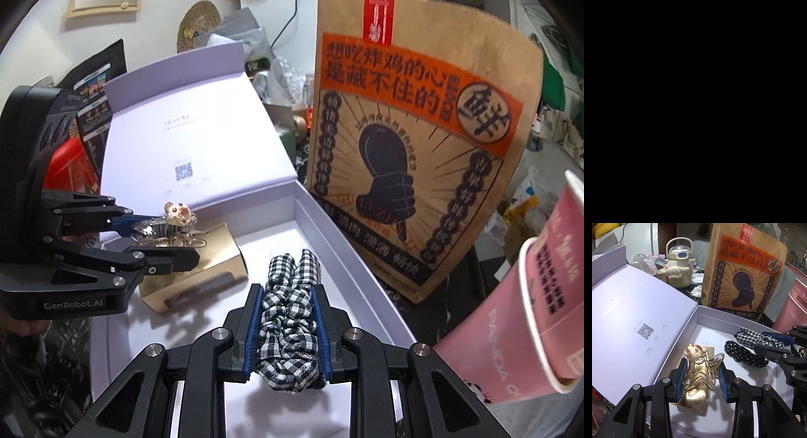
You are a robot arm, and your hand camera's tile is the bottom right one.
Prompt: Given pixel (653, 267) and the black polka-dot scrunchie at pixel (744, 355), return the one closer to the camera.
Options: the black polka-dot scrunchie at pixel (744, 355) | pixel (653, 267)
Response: the black polka-dot scrunchie at pixel (744, 355)

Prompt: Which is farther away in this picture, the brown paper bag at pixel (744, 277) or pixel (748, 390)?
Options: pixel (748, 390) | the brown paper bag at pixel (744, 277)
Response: the brown paper bag at pixel (744, 277)

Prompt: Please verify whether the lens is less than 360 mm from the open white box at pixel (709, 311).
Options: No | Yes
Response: Yes

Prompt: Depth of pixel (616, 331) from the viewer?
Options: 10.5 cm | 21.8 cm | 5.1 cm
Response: 10.5 cm

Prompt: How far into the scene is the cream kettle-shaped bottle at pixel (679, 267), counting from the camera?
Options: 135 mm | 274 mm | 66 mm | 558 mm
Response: 274 mm

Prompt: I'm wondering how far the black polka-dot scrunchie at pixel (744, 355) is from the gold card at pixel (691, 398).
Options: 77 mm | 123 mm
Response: 123 mm

